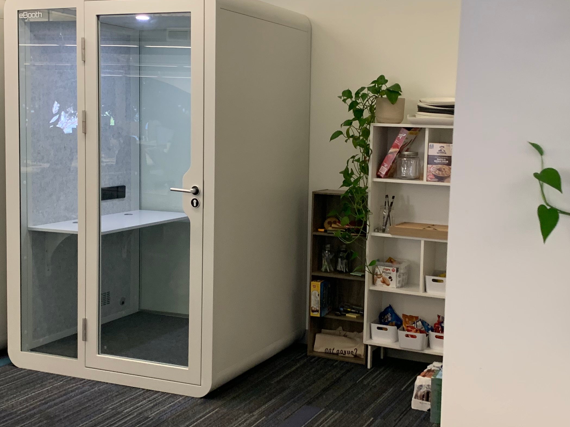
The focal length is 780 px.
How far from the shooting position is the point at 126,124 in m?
4.22

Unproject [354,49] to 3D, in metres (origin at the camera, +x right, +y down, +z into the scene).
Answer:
(0.43, -1.03, 4.88)

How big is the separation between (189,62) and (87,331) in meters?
1.56

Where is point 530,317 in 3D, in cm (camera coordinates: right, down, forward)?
(52, 22, 168)

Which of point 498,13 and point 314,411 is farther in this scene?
point 314,411

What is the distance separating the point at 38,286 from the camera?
450 cm

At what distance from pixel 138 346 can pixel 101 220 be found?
2.34 feet

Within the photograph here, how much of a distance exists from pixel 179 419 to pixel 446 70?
8.19 feet

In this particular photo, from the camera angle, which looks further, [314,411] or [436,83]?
[436,83]

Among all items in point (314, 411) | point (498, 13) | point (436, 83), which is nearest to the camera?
point (498, 13)

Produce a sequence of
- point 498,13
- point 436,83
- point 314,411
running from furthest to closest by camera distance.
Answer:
point 436,83 → point 314,411 → point 498,13

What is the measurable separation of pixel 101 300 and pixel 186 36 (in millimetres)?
1494

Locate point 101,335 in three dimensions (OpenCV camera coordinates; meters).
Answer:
(-1.00, 0.66, 4.31)

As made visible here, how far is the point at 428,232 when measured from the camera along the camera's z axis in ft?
14.5

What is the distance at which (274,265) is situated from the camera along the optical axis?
184 inches

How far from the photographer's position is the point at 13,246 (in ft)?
14.5

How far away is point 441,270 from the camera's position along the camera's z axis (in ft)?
15.2

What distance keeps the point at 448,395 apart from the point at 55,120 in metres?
3.18

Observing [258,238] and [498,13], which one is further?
[258,238]

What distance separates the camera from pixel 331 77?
4955 mm

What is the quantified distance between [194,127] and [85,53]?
0.74 metres

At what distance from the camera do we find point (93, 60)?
412 cm

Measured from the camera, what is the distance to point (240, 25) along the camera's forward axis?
410cm
